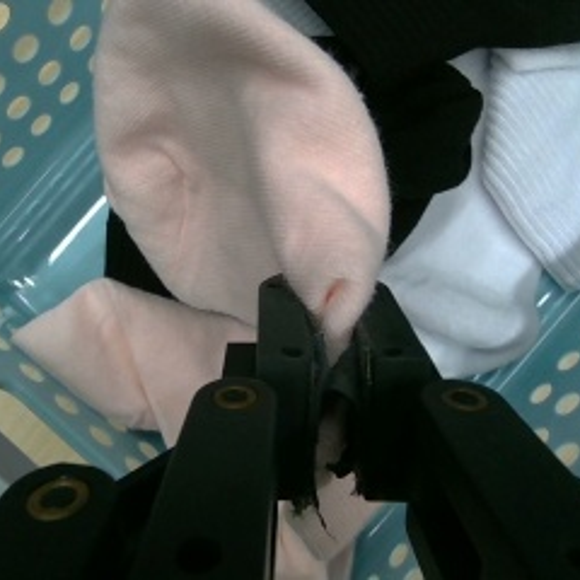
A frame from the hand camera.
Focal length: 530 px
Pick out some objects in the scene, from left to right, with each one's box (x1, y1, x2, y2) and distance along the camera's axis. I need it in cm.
1. black sock: [104, 210, 172, 297]; 19.1 cm
2. black sock: [314, 36, 483, 254]; 17.2 cm
3. white sock: [379, 51, 541, 377]; 19.7 cm

